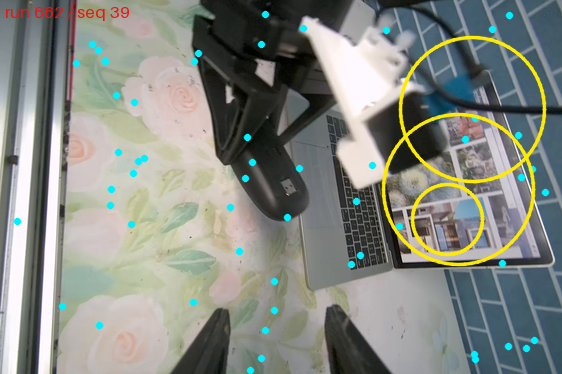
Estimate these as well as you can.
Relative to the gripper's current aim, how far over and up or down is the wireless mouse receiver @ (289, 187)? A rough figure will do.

Right: 14 mm, then up: 8 mm

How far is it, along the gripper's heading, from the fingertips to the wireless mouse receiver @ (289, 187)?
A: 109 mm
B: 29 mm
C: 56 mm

A

